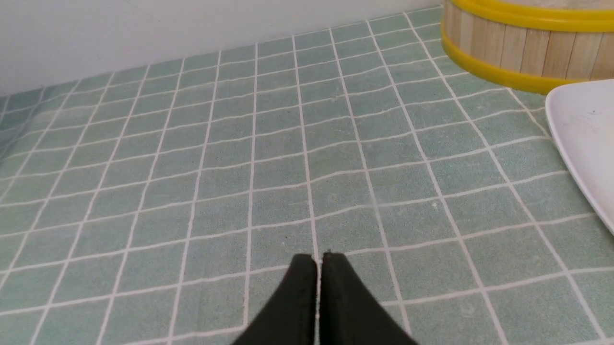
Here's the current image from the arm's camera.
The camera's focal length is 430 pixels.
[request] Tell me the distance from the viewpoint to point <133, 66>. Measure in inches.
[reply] 22.7 inches.
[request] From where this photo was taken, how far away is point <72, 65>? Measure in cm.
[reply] 56.8 centimetres.
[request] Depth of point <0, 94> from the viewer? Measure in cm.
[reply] 58.3 centimetres.
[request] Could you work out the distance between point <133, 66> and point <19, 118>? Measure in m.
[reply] 0.148 metres.
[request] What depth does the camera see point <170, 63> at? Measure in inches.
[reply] 22.3 inches.
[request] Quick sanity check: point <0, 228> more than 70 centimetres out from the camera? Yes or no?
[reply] No.
